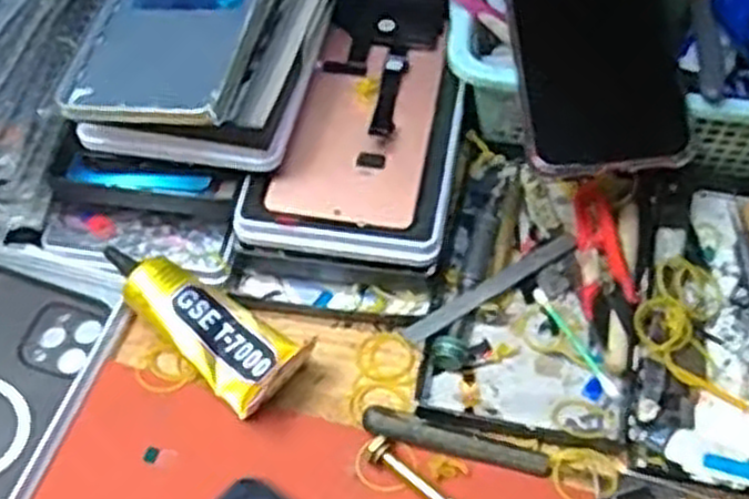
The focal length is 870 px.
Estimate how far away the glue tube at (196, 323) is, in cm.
42.7
